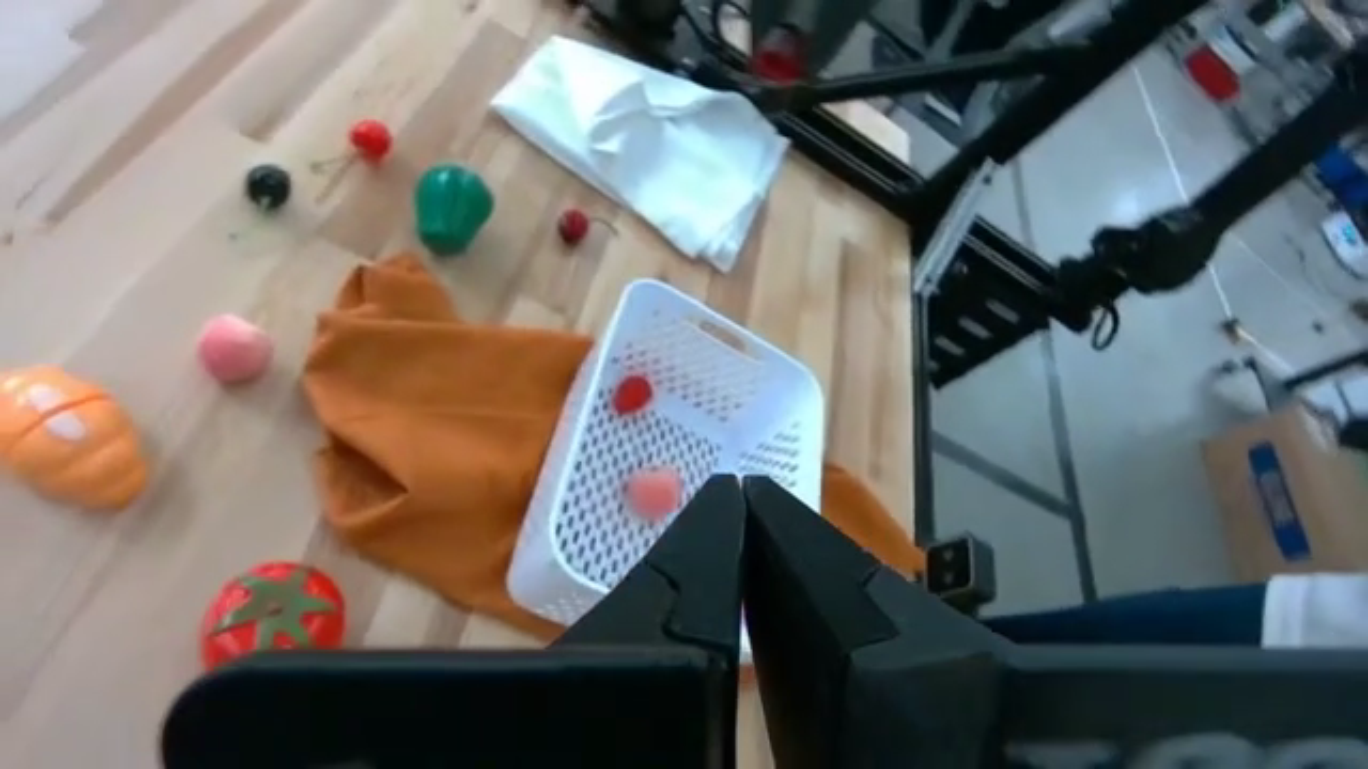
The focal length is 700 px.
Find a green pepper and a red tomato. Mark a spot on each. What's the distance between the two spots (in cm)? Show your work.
Green pepper: pixel (454, 199), depth ≈ 43.6 cm
Red tomato: pixel (278, 609), depth ≈ 28.2 cm
Gap in the image plane ≈ 21.2 cm
Depth gap = 43.6 - 28.2 = 15.4 cm
Straight-line distance = sqrt(gap in the image plane^2 + depth gap^2) = sqrt(21.2^2 + 15.4^2) = 26.2 cm
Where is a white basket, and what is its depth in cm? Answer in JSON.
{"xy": [734, 415], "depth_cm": 49.1}
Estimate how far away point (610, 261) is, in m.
0.53
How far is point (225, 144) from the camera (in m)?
0.41
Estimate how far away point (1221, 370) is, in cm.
358.3
